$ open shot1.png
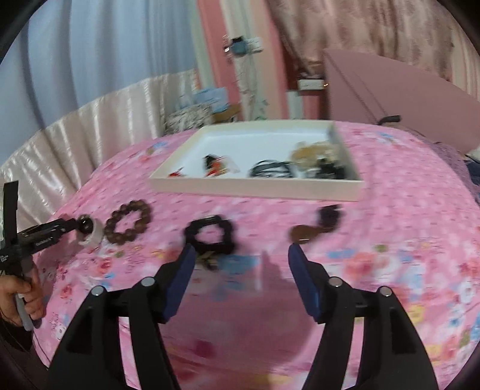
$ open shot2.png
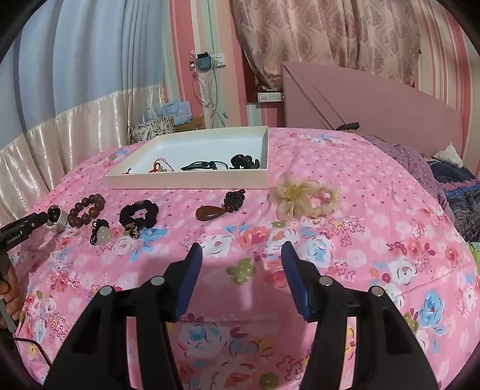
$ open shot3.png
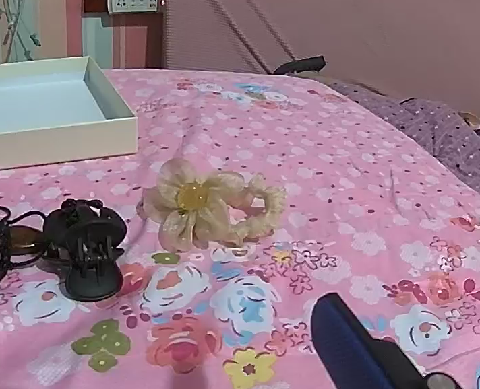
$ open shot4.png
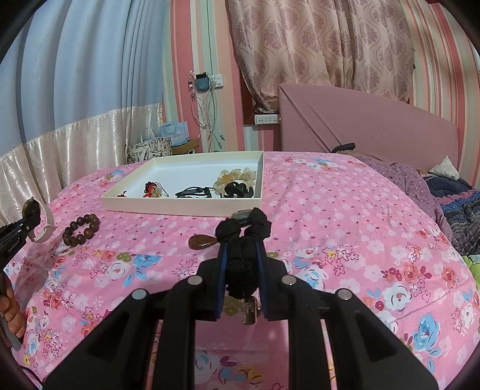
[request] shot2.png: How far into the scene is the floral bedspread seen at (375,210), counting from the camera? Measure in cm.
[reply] 20.5
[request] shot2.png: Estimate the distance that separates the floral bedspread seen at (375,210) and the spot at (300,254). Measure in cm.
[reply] 13.7
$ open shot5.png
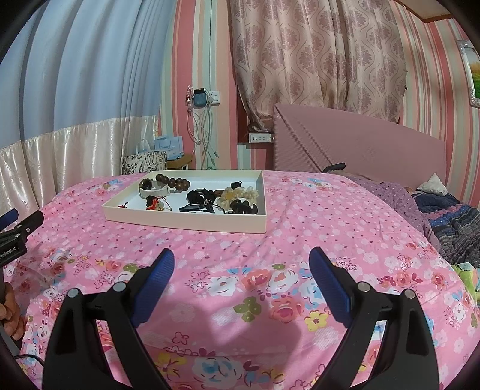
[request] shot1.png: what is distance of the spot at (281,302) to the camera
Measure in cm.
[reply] 13.8
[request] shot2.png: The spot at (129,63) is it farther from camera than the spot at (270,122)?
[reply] no
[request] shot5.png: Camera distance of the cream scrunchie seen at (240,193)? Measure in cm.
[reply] 36.5
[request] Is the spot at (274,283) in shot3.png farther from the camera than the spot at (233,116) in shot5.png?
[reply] no
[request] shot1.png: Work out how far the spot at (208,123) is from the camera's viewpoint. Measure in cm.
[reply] 81.0
